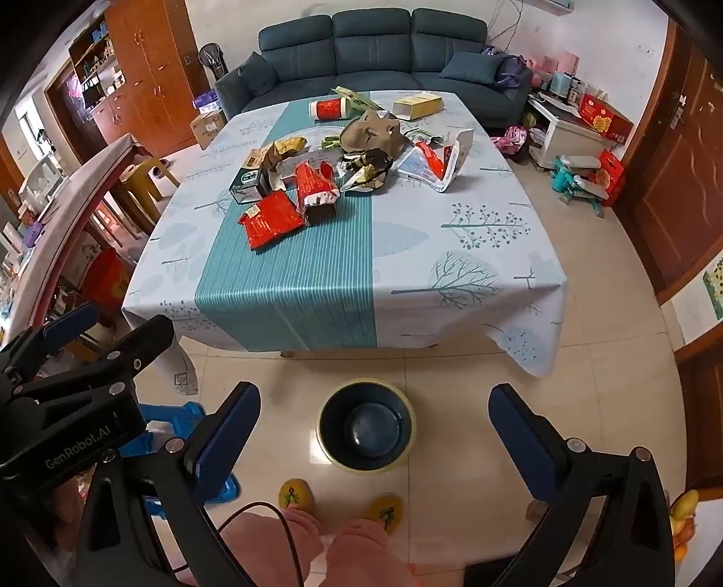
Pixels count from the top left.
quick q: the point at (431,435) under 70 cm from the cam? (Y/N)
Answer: N
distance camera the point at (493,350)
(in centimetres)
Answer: Its depth is about 101.1 cm.
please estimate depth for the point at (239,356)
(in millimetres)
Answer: About 1056 mm.
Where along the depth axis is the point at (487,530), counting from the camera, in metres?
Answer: About 0.682 m from the camera.
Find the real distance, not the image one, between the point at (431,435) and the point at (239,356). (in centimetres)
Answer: Close to 82.0 cm.
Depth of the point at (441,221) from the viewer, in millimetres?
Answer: The camera is 383 mm from the point at (441,221).
